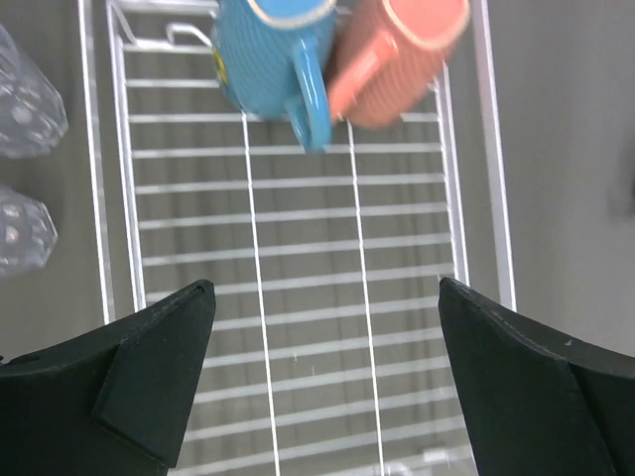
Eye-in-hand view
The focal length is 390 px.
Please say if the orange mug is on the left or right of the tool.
To grasp the orange mug, the jaws have to slide right.

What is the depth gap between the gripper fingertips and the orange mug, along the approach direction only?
The orange mug lies ahead of the gripper tips, along the gripper axis, by 15.4 cm.

